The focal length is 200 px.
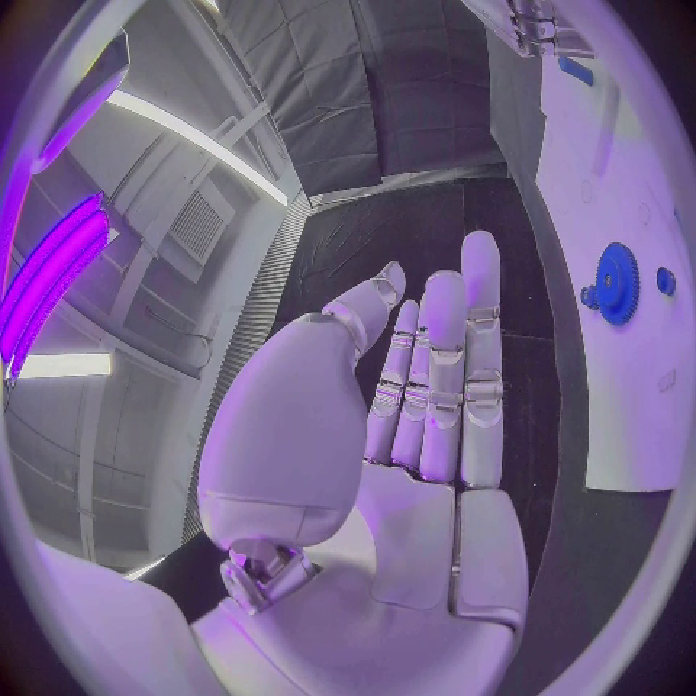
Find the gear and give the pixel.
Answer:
(619, 283)

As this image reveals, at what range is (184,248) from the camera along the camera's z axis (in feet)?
4.177

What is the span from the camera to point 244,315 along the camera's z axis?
1284mm

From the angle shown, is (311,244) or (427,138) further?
(311,244)

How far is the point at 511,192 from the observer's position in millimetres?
722

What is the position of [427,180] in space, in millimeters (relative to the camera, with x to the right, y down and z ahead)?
(458, -826, 988)

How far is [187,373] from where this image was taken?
1261 millimetres

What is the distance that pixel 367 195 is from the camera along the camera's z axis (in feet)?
3.804

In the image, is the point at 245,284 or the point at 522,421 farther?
the point at 245,284

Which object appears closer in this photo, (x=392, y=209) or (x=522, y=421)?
(x=522, y=421)

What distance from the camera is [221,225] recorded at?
1.541 meters

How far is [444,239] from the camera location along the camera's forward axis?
0.801m

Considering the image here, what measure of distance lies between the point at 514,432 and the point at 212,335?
1893mm

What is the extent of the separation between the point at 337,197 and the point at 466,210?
913mm

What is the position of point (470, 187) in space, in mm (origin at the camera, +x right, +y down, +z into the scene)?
(655, -716, 837)

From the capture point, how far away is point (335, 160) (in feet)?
3.325

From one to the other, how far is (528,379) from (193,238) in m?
2.349

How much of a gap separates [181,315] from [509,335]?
2.215m
